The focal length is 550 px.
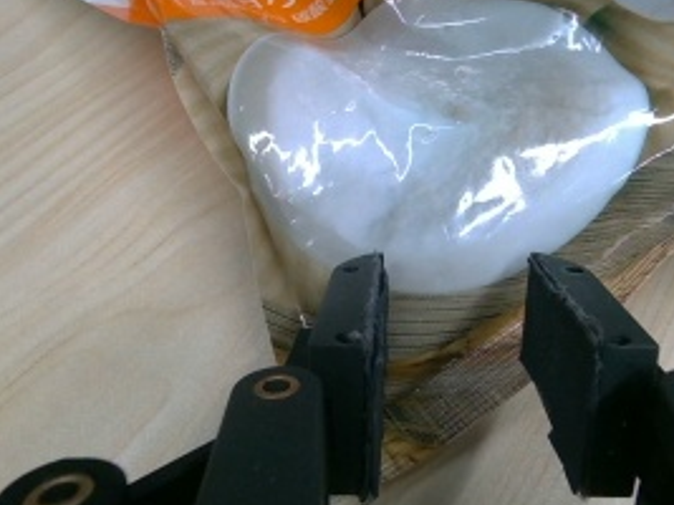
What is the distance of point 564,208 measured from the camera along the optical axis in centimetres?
9.1

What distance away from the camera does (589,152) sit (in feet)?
0.298

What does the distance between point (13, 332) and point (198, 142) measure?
65mm

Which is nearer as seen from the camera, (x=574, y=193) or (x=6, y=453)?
(x=574, y=193)

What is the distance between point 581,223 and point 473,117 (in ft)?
0.089

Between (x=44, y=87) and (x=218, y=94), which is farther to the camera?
(x=44, y=87)

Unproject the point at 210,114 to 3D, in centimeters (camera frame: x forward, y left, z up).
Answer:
(11.1, 2.4, 2.7)

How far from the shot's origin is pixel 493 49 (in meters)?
0.108

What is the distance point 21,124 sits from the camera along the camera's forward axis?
166mm

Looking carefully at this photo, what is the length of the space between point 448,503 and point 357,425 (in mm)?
51

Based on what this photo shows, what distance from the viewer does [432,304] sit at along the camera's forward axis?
0.308 feet

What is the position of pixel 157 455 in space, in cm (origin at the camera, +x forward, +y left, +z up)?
(11.9, 3.7, -4.2)

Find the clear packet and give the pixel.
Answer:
(443, 127)

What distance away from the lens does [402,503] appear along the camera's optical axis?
0.110m

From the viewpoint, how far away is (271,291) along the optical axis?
10.4 cm

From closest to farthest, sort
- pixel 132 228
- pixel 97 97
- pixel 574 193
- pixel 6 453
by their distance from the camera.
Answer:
pixel 574 193, pixel 6 453, pixel 132 228, pixel 97 97

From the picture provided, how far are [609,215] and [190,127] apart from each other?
117 millimetres

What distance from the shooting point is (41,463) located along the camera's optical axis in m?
0.120
